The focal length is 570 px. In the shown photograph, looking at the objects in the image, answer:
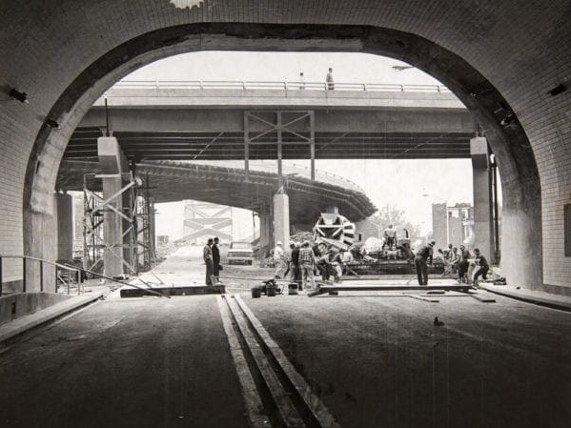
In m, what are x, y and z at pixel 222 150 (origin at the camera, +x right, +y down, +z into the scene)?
(-3.84, -3.89, 34.75)

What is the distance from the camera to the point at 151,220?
5411 cm

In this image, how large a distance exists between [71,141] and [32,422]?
92.9 ft

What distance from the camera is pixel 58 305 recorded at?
14.5 metres

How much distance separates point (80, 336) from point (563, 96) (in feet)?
35.9

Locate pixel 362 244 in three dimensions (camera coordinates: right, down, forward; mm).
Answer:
(4487, 1773, 33129)

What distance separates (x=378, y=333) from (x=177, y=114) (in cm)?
2090

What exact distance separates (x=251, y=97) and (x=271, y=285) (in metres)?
13.5

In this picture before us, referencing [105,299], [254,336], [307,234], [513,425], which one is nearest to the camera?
[513,425]

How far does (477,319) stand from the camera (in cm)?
1118

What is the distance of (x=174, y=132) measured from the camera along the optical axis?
93.5ft

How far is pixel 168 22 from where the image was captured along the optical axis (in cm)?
1321

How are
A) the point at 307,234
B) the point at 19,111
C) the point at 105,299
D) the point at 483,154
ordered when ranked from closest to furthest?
the point at 19,111 < the point at 105,299 < the point at 483,154 < the point at 307,234

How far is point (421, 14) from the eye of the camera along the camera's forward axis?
12753 millimetres

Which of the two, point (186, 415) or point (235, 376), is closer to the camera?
point (186, 415)

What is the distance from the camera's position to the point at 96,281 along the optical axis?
90.8ft

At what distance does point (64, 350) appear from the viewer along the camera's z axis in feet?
28.9

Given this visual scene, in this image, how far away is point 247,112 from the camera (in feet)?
94.2

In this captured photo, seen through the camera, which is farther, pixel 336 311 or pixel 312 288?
pixel 312 288

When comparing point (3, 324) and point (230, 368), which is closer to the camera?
point (230, 368)

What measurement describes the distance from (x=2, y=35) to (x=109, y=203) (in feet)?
61.2

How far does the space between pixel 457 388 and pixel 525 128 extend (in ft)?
34.5

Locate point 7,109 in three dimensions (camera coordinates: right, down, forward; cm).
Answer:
(-569, -214, 1164)
